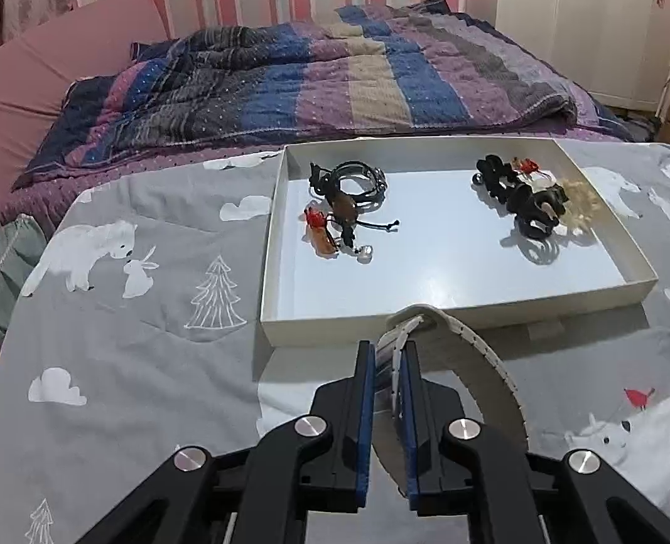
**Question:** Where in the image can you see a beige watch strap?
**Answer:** (x=480, y=361)

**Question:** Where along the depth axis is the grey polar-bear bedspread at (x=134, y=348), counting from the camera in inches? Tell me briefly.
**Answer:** Along the camera's viewing axis, the grey polar-bear bedspread at (x=134, y=348) is 11.5 inches out.

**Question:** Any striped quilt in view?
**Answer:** yes

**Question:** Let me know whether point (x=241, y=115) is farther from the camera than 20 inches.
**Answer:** yes

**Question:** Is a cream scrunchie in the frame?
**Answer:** yes

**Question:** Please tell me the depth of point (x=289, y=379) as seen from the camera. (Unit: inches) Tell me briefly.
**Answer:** From the lens, point (x=289, y=379) is about 10.6 inches away.

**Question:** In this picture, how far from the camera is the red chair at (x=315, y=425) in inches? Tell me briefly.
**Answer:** I can't tell, because I don't see any red chair.

